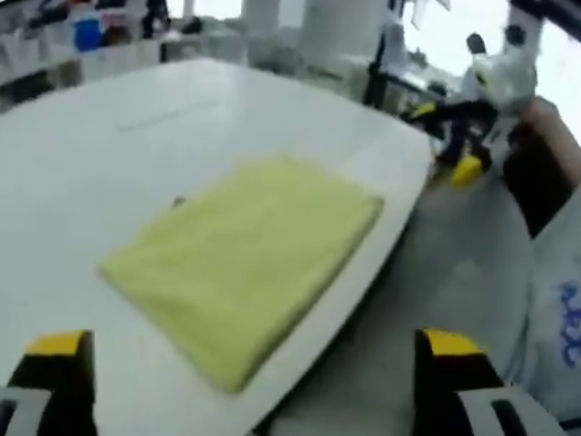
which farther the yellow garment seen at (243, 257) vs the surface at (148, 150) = surface at (148, 150)
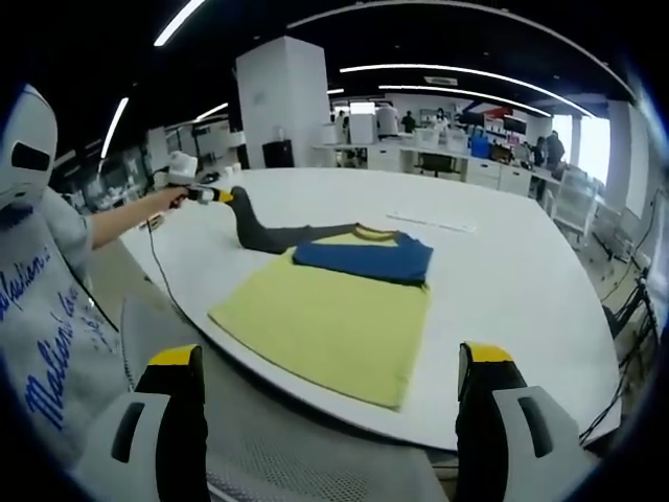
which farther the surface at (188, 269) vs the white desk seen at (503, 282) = surface at (188, 269)
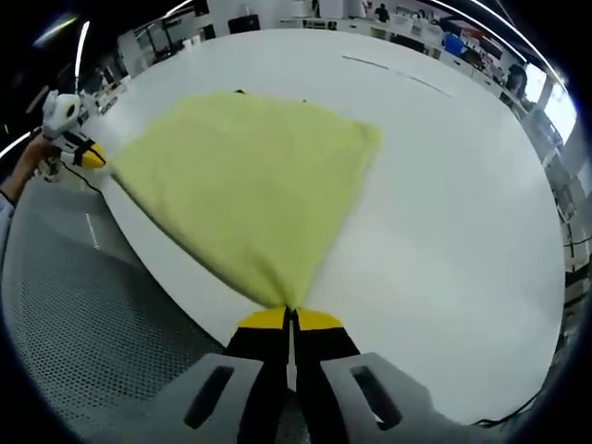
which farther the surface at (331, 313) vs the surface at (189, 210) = surface at (189, 210)
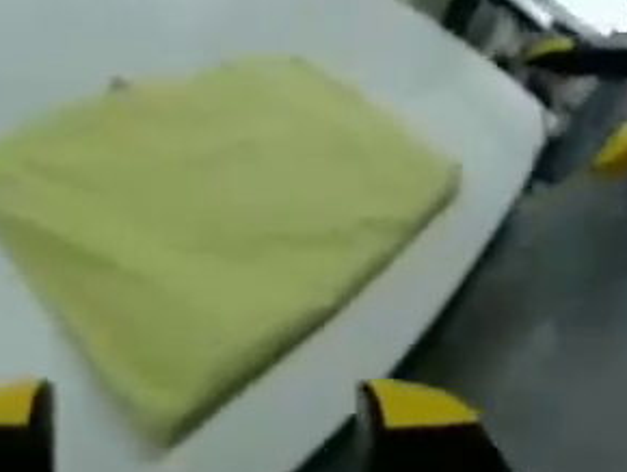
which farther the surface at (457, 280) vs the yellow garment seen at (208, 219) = surface at (457, 280)
